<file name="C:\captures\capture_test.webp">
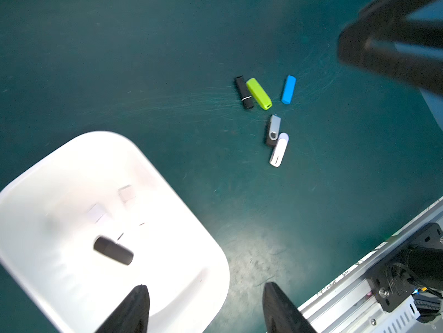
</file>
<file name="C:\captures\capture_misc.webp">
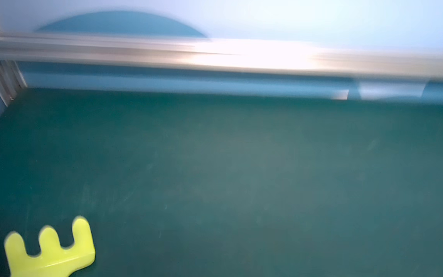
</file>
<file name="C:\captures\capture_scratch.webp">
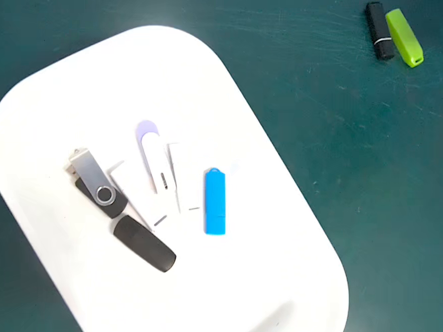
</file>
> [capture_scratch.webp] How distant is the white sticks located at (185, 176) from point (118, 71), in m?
About 0.090 m
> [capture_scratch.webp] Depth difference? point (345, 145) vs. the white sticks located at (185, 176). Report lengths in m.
About 0.050 m
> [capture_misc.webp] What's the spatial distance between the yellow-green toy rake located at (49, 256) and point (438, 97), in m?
About 0.620 m
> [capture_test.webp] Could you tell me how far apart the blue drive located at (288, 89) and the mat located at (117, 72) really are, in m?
About 0.295 m
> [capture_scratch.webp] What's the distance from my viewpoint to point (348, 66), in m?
About 0.352 m
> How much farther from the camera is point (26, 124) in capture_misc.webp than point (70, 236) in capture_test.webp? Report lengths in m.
0.118 m
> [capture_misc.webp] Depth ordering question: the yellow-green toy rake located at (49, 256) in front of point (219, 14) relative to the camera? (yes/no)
Yes
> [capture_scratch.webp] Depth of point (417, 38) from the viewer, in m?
About 0.382 m
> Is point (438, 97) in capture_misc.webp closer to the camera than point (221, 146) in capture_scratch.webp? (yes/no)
No
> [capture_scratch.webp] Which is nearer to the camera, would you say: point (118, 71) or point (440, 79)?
Point (118, 71)
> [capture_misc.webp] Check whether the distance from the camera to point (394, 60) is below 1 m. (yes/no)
Yes
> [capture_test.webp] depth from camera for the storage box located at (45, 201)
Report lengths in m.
About 0.212 m
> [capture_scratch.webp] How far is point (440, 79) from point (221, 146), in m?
About 0.253 m
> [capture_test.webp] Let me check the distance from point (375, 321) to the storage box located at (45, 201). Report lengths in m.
About 0.532 m
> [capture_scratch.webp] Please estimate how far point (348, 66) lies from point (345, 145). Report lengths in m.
About 0.076 m
